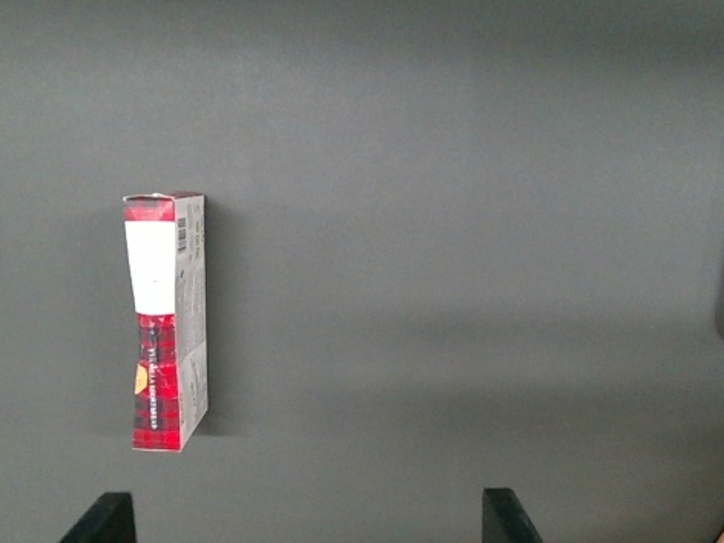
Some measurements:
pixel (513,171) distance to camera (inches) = 20.7
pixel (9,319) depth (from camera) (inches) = 20.9
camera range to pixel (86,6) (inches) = 19.6
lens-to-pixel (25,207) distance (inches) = 20.4
